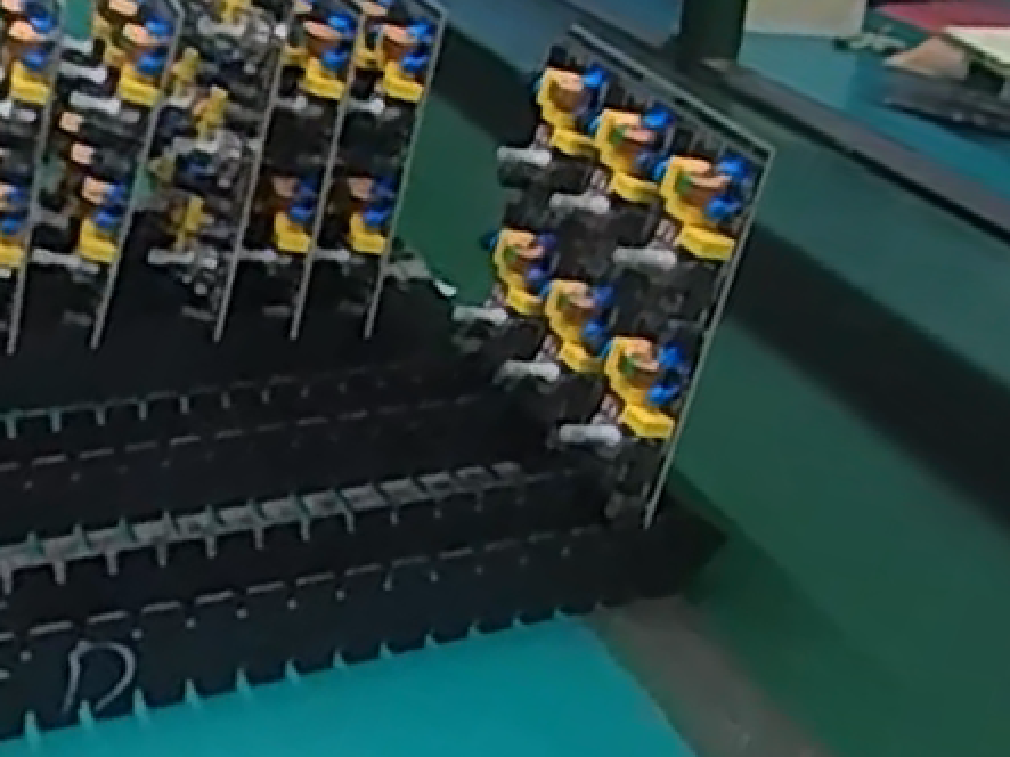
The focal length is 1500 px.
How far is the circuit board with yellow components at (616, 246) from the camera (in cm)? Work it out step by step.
Opposite edges: (569, 26), (647, 524)
True span ≈ 17.9 cm
Span in the image = √((647 − 569)² + (524 − 26)²) = 504 px
Distance from the camera = focal length × true span ÷ span in the image = 1500 × 17.9 ÷ 504 = 53.3 cm
